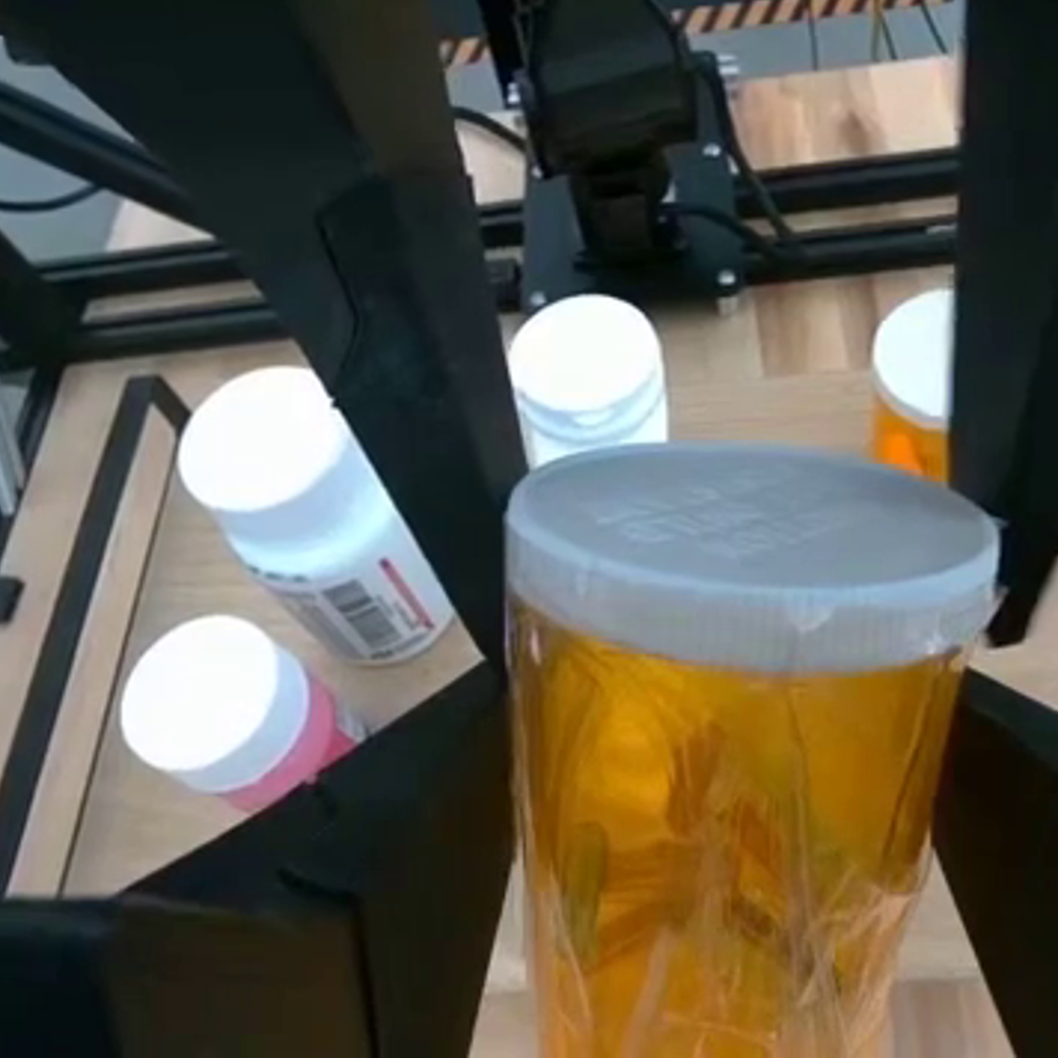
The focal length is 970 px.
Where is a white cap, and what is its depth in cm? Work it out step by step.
Position in the image: (759, 557)
Edge pixels: (510, 533), (995, 581)
Apparent size = √((995 - 510)² + (581 - 533)²) = 487 px
Physical size ≈ 4.3 cm
Distance = focal length · physical size / apparent size = 970 · 4.3 / 487 = 8.6 cm
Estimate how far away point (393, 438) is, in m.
0.09
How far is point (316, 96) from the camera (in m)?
0.07
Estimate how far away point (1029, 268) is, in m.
0.09
